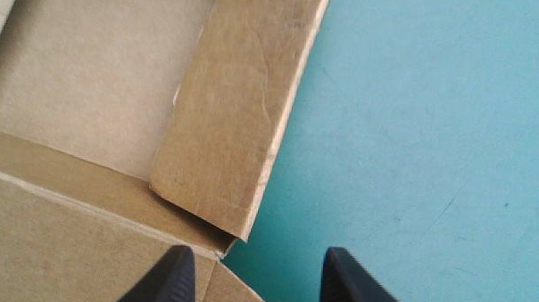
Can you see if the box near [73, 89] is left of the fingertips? Yep
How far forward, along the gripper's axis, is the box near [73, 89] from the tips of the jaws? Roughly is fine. 22 cm
